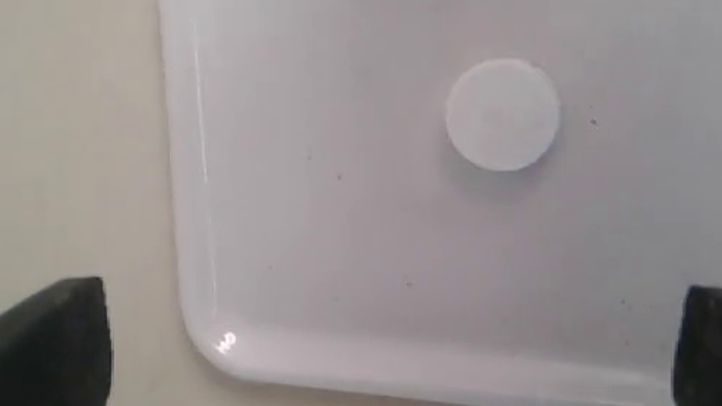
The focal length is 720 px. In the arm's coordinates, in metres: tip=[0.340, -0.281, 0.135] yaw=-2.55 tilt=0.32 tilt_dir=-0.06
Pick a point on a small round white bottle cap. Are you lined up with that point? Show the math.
Small round white bottle cap: at (503, 106)
Going straight down, the gripper lands at: (501, 168)
Offset right in the picture ~ -0.001 m
Offset up in the picture ~ 0.022 m
Picture right, in the arm's axes = (cos(yaw), sin(yaw)) = (cos(-2.55), sin(-2.55)) = (-0.830, -0.558)
Picture up, in the arm's axes = (-sin(yaw), cos(yaw)) = (0.558, -0.830)
Move = offset right * picture right + offset up * picture up = -0.001 * (-0.830, -0.558) + 0.022 * (0.558, -0.830) = (0.013, -0.018) m
Target = tip + move = (0.340, -0.281) + (0.013, -0.018) = (0.353, -0.299) m
Length of the move = sqrt(0.013**2 + (-0.018)**2) = 0.022 m
Lined up (within 0.02 m)? 0.022 >= 0.02, so no
